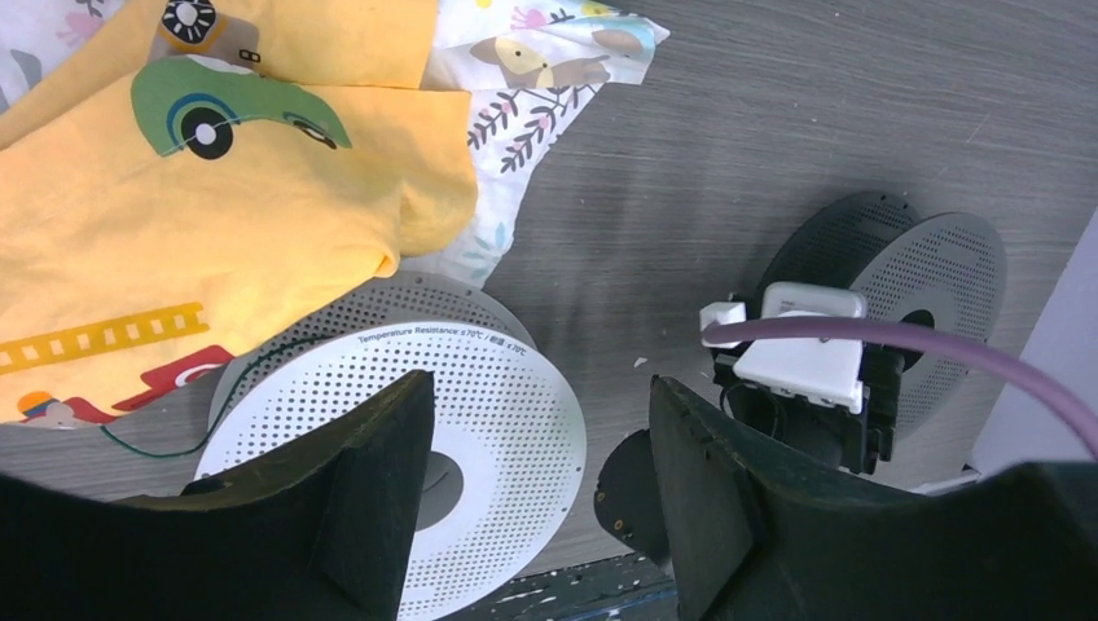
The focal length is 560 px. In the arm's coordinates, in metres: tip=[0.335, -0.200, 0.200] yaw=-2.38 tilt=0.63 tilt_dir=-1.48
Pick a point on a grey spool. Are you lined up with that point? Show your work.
Grey spool: pixel (925, 268)
Going straight down, the gripper lands at: (416, 243)
Error right in the image: about 0.337 m
Error up in the image: about -0.045 m
Image right, in the arm's axes = (cos(yaw), sin(yaw)) = (cos(-2.38), sin(-2.38)) = (-0.724, -0.690)
Image up, in the arm's axes = (-sin(yaw), cos(yaw)) = (0.690, -0.724)
Move = error right * image right + error up * image up = 0.337 * (-0.724, -0.690) + (-0.045) * (0.690, -0.724) = (-0.275, -0.200) m
New position = tip + move = (0.335, -0.200) + (-0.275, -0.200) = (0.060, -0.400) m
Distance to move = sqrt((-0.275)^2 + (-0.200)^2) = 0.340 m
Lined up (within 0.02 m)? 0.340 >= 0.02, so no
